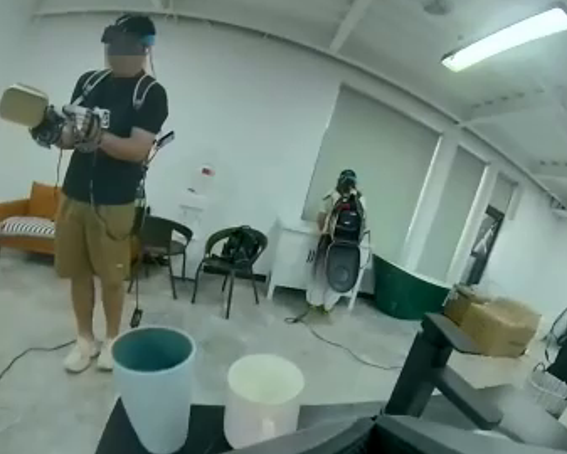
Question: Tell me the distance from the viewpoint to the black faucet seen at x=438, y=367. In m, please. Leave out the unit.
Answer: 0.24

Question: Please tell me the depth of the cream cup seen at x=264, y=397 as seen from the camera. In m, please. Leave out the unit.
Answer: 0.20

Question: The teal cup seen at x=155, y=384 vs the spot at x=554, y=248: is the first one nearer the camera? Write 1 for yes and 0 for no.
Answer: 1

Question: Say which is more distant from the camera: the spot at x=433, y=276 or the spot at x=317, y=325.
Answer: spot at x=433, y=276

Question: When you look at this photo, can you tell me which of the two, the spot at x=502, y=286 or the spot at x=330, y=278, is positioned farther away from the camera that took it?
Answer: spot at x=502, y=286

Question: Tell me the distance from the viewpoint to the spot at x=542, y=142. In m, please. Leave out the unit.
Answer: 2.28

